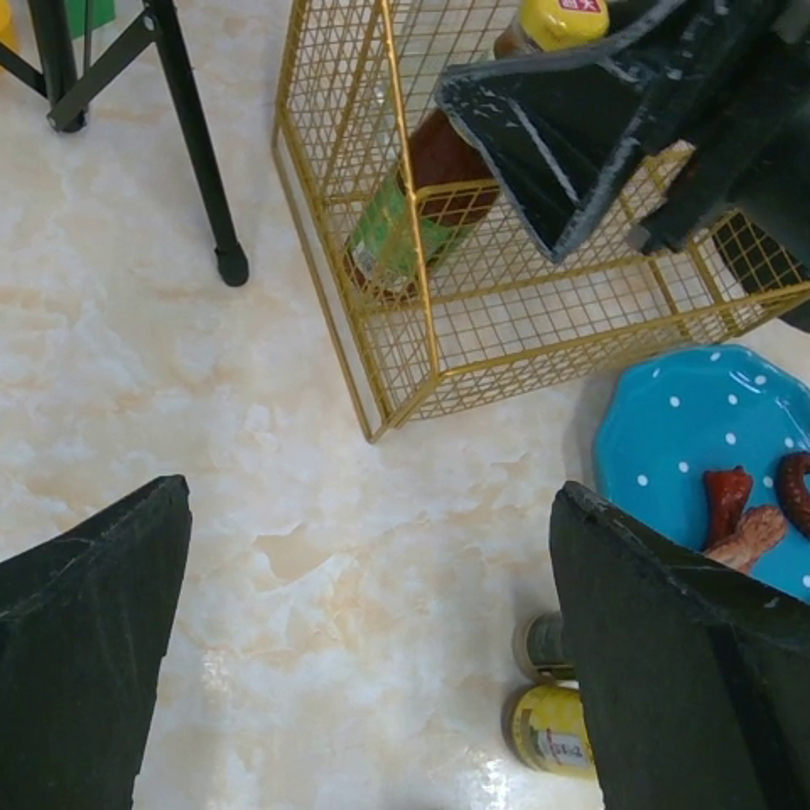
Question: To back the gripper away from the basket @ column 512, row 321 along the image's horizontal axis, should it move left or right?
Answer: left

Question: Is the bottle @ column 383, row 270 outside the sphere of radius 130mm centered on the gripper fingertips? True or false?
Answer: True.

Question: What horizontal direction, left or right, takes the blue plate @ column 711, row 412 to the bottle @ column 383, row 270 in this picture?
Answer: left

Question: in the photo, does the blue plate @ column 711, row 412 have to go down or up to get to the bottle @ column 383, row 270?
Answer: up

